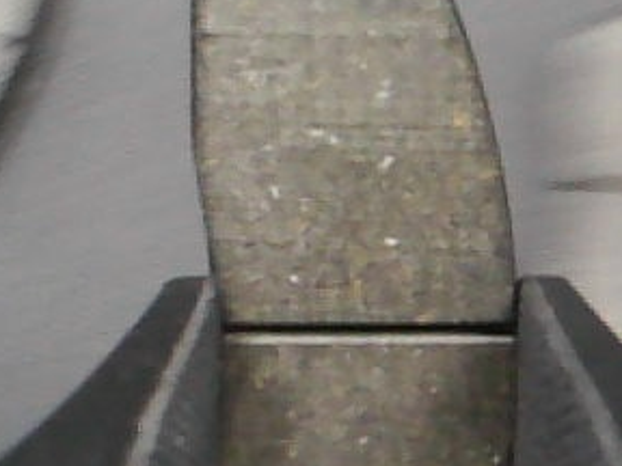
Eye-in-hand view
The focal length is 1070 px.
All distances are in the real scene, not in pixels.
(1) how far the point at (x=188, y=290) from the point at (x=201, y=63)
Solution: 2.6 cm.
(2) What's the camera depth reading for the point at (x=476, y=113)?
Solution: 12.2 cm.
(3) How far off is the point at (x=188, y=290) from whoever took this picture?
Solution: 12.5 cm.
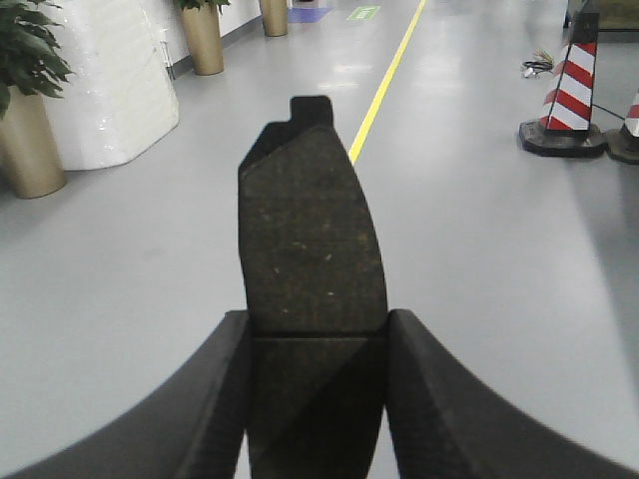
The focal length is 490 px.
(4) how far the point at (x=382, y=128) from the point at (x=38, y=50)
Solution: 172.3 cm.
(5) What's the camera depth reading for the point at (x=187, y=279)?
Solution: 176.8 cm.
(6) How far off is the point at (x=539, y=209) from whoever took this picture?
Solution: 201.8 cm.
